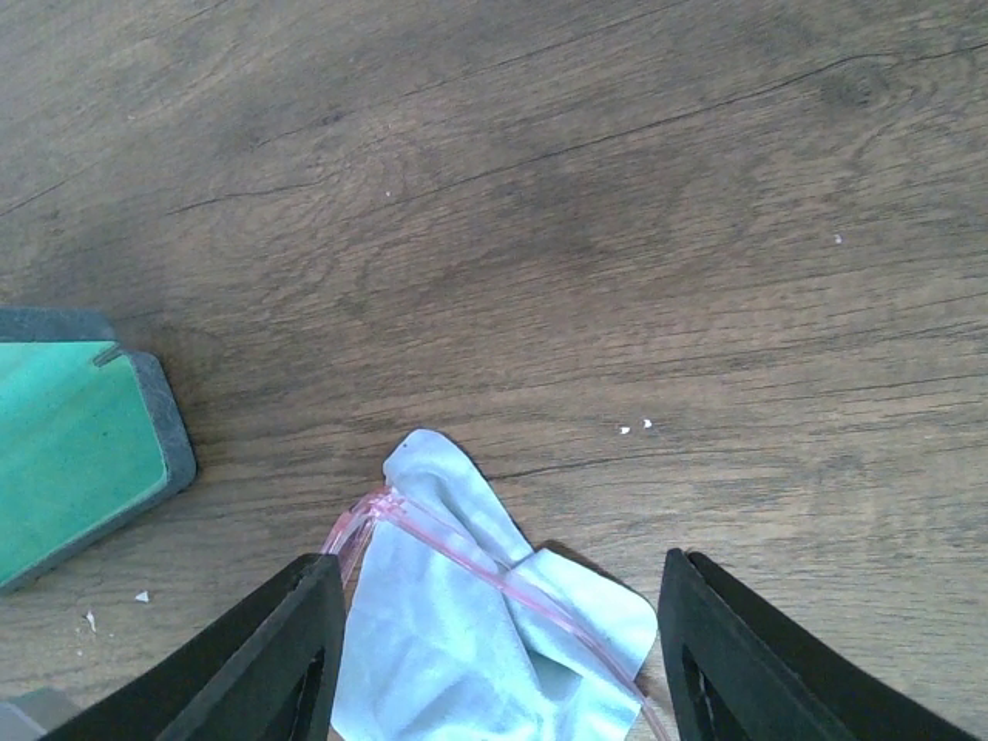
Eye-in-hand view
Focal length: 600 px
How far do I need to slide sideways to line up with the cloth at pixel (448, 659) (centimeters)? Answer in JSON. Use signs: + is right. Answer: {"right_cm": -1.9}
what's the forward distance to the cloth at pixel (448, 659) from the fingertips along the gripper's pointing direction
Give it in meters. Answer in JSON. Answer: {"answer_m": 0.086}
